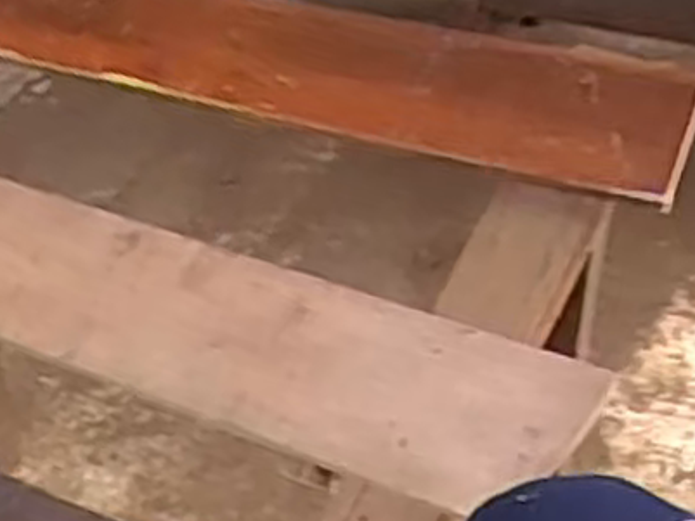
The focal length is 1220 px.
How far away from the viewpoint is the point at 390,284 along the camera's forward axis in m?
1.499

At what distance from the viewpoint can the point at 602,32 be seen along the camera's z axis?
1.681 metres

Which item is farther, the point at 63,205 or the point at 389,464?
the point at 63,205

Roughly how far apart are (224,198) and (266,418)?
2.779ft

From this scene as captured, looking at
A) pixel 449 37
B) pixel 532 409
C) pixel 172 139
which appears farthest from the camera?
pixel 172 139

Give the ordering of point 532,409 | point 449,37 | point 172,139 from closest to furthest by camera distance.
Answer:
point 532,409, point 449,37, point 172,139

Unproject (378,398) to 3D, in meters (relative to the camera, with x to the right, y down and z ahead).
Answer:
(0.016, 0.076, 0.671)

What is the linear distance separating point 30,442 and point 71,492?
0.288ft

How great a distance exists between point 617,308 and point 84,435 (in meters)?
0.628

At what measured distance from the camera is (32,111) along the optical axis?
1.537m

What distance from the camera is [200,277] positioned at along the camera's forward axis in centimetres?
71.3

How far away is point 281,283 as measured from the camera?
701 millimetres

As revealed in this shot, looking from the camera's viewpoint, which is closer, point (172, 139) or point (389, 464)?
point (389, 464)

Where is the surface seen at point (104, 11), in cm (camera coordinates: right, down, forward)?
(-15.9, -16.4, 79.5)

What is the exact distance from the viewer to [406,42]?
29.39 inches

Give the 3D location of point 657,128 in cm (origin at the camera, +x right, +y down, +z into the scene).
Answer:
(17.6, -7.5, 71.9)

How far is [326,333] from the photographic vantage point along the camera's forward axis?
26.92 inches

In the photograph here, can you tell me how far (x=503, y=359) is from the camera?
665mm

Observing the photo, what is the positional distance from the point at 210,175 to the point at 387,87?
2.519ft

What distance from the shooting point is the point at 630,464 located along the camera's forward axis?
3.951 feet

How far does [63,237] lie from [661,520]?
1.285 ft

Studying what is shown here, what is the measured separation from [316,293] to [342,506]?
119 mm
